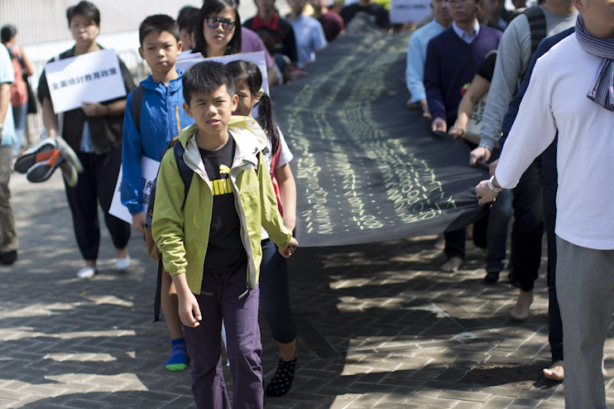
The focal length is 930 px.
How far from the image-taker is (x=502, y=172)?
4.28 m

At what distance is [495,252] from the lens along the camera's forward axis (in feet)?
23.5

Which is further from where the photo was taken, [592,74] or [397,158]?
[397,158]

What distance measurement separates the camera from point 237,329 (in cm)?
427

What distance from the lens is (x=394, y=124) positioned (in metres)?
7.86

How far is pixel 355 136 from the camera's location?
25.3 ft

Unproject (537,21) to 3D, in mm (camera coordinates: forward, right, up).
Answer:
(5521, 1354, 1072)

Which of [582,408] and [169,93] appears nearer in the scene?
[582,408]

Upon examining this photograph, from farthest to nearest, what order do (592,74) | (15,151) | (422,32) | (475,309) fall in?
(15,151) > (422,32) > (475,309) > (592,74)

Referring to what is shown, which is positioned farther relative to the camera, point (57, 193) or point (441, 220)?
point (57, 193)

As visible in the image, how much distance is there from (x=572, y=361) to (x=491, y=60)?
2774mm

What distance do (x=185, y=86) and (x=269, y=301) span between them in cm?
136

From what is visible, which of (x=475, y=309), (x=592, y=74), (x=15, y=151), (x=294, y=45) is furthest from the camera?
(x=15, y=151)

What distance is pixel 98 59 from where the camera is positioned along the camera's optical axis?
296 inches

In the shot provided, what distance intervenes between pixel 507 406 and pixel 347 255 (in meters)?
3.66

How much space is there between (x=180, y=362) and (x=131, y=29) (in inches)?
1087

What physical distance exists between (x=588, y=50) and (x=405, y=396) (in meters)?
2.18

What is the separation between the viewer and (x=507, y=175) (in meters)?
4.27

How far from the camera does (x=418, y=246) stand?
338 inches

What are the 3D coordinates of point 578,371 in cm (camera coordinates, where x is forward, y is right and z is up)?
(418, 122, -75)

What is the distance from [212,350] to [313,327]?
2.17 meters

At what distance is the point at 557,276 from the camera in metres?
4.24

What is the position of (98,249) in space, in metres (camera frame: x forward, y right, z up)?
(8.68, -1.95, -0.42)
